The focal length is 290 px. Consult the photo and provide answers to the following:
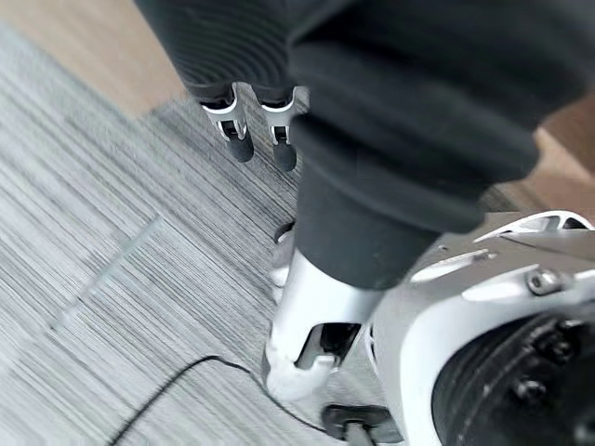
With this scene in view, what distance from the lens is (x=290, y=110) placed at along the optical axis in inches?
5.64

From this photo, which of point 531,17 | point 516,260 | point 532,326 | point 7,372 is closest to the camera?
point 531,17

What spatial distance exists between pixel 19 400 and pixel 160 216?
45.4 cm

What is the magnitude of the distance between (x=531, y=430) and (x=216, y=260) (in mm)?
565

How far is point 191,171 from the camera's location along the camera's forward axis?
594 mm

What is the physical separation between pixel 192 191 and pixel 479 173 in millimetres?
601

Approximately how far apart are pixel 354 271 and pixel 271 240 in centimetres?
53.4

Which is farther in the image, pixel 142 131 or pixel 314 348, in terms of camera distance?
pixel 142 131

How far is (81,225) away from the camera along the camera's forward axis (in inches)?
22.94

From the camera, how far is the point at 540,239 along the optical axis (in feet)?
0.488

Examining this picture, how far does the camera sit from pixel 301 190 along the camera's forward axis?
0.066 m

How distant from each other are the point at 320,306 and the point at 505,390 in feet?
0.211

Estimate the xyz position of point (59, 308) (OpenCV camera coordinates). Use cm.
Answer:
(-48.3, 13.7, 57.4)

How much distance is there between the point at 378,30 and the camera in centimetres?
4.6

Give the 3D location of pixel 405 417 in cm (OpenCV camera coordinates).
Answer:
(4.3, 7.5, 12.3)

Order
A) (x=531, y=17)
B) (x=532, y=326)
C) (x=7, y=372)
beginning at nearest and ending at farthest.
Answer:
(x=531, y=17), (x=532, y=326), (x=7, y=372)

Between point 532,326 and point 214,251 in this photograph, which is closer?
point 532,326

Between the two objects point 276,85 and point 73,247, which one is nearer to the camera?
point 276,85

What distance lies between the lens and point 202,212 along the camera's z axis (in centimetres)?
59.1

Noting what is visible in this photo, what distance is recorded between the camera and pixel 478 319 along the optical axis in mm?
112

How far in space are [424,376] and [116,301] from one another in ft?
2.056

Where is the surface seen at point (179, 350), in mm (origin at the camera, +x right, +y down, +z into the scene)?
(-247, 221, 580)

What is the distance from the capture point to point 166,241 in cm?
58.7
